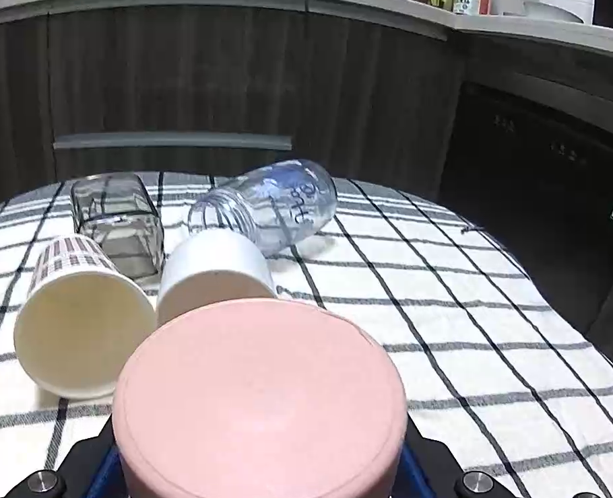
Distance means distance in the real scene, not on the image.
Euclidean the spot at pixel column 518, row 166–the spot at pixel column 556, row 313 ... 0.52 meters
Euclidean the spot at pixel column 520, row 280–the spot at pixel column 228, row 430 ... 0.40 meters
Euclidean the spot at pixel column 108, row 227–the spot at pixel column 455, row 159 ... 0.92 meters
depth to the spot at pixel column 228, row 430 ... 0.06 meters
farther from viewpoint the spot at pixel column 455, row 159 vs the spot at pixel column 518, row 166 ... The spot at pixel column 455, row 159
the spot at pixel column 535, row 444 distance from viewpoint ... 0.20 meters
the spot at pixel column 108, row 227 distance from viewpoint ... 0.26 meters
distance camera to the spot at pixel column 556, row 313 ... 0.34 meters
